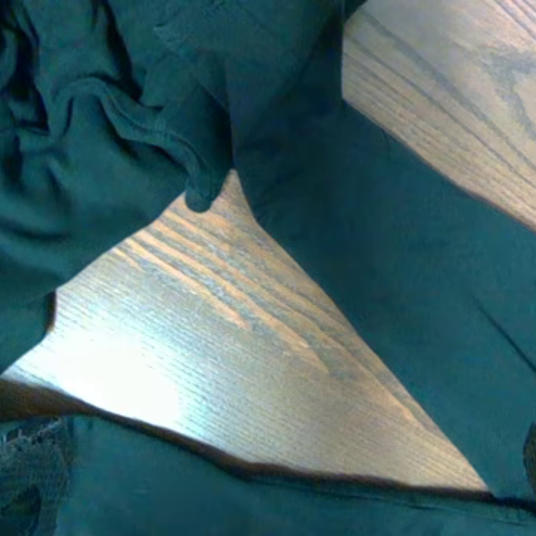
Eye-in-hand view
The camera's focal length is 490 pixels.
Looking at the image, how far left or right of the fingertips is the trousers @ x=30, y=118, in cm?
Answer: left: 14.7
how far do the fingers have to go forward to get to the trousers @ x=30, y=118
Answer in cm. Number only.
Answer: 20.0
